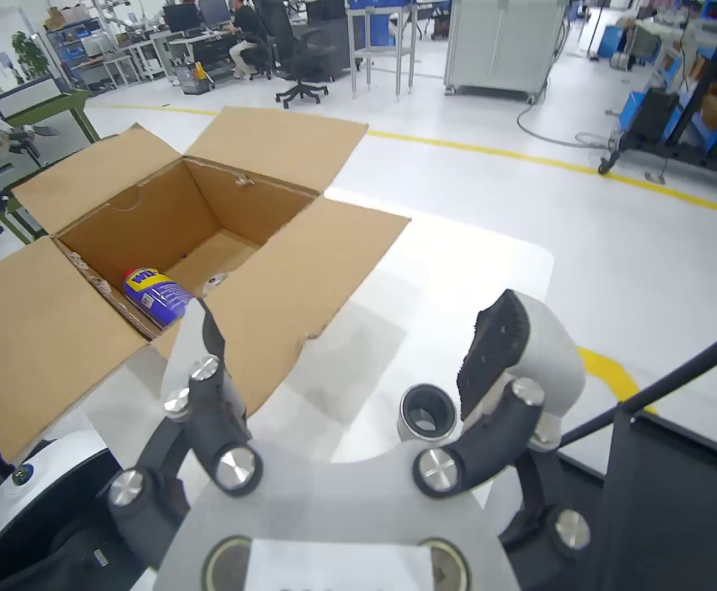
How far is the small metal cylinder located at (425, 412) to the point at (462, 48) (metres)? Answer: 3.097 m
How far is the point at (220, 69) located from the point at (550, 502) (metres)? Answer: 5.648 m
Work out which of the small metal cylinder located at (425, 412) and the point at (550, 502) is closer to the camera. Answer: the point at (550, 502)
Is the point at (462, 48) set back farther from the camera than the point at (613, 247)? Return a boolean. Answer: true
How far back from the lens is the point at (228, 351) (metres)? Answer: 0.198 m
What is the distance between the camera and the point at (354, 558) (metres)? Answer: 0.045 m
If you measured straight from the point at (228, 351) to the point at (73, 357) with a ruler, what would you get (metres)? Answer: 0.136 m
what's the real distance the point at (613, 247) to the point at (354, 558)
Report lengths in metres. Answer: 1.773 m
